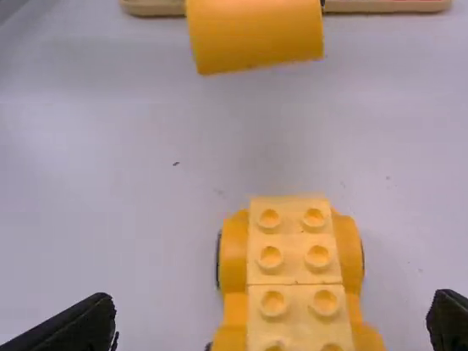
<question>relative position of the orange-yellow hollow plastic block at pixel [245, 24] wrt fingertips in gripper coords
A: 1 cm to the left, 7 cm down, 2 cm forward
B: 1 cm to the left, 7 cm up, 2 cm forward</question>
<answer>B</answer>
